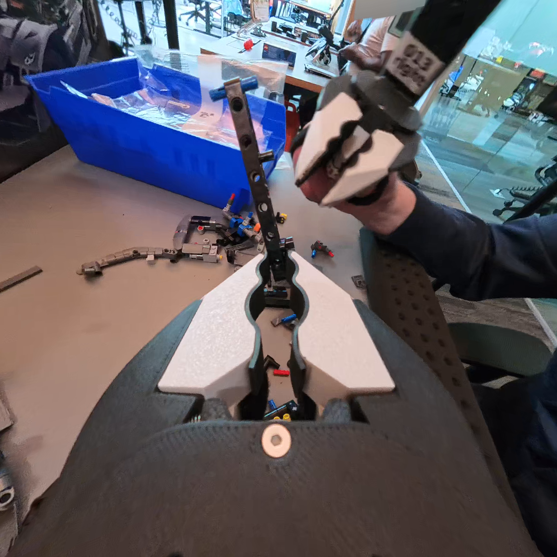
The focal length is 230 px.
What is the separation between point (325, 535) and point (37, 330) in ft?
0.920

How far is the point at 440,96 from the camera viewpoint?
3451mm

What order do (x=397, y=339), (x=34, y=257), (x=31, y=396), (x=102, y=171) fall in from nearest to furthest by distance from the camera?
(x=397, y=339), (x=31, y=396), (x=34, y=257), (x=102, y=171)

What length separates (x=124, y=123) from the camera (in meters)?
0.290

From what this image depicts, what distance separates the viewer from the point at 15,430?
0.547ft

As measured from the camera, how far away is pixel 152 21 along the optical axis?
2739mm

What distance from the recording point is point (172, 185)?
35.2cm

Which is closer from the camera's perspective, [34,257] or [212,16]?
[34,257]

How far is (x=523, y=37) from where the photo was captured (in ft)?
8.801

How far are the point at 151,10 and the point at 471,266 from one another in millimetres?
4319

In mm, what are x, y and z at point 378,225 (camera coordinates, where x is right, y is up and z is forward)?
(142, 75, 332)

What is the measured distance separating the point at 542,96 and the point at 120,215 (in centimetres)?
511.1

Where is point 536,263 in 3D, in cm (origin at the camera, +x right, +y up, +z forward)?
(34.1, 1.9, 30.9)

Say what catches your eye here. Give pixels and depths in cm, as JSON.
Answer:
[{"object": "long black holed beam", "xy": [254, 168], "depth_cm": 12.2}, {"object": "blue bin", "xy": [135, 141], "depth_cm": 30.8}, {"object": "short black pin", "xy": [267, 155], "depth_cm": 12.0}, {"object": "grey sub-assembly", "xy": [129, 256], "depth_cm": 26.9}, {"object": "blue pin", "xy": [250, 83], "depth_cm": 11.1}]

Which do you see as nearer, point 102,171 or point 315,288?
point 315,288

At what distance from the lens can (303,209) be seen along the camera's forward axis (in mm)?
409

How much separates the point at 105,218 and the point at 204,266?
0.148 meters

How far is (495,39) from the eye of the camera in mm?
2794
